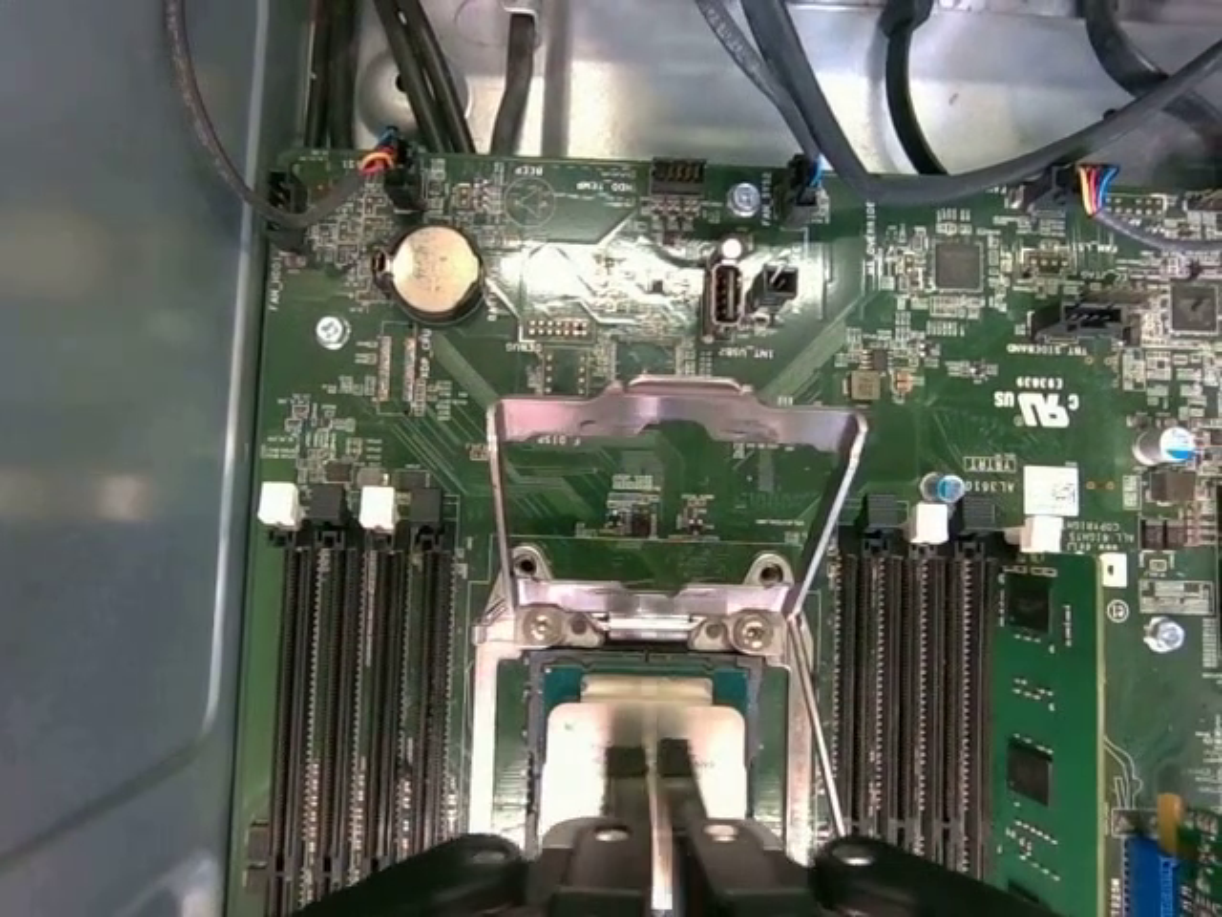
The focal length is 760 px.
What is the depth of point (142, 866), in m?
0.14
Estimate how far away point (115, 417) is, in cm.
12.5
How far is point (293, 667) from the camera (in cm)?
16.6
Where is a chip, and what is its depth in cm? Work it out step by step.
Location: (1028, 765)
Endpoints: (1029, 744), (1029, 797)
Size in the image = 797 − 744 = 53 px
Physical size ≈ 1.1 cm
Distance from the camera = focal length × physical size / size in the image = 760 × 1.1 / 53 = 15.8 cm
